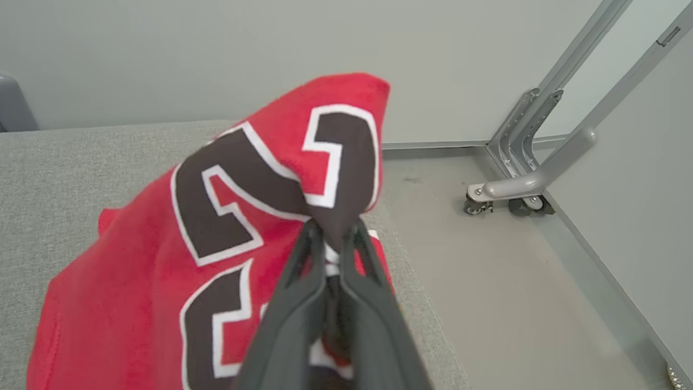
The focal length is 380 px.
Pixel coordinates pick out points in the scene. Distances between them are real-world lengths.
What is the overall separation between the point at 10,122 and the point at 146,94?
19.8cm

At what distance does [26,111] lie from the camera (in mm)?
530

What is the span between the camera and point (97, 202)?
10.46 inches

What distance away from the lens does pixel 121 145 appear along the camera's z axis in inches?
12.17

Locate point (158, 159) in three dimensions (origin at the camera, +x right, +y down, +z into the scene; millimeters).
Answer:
(-155, -29, 307)

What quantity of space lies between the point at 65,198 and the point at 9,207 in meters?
0.034

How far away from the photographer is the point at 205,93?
0.596 metres

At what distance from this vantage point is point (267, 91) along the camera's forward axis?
0.632m

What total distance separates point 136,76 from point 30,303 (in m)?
0.422

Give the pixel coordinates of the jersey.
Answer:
(142, 287)

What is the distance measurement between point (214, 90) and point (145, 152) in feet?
1.037

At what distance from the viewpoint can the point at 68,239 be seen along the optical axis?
0.241 m

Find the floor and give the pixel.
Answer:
(513, 302)

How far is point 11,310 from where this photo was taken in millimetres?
205

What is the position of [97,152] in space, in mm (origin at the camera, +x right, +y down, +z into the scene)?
(-203, -34, 298)

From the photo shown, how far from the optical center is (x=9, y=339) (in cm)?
19.6
